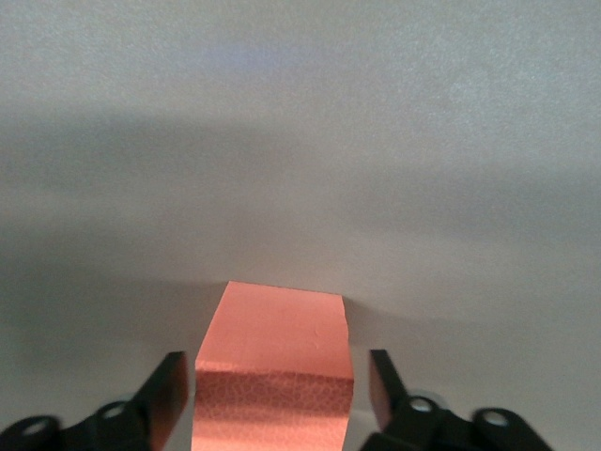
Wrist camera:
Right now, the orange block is 3 cm from the gripper tips.
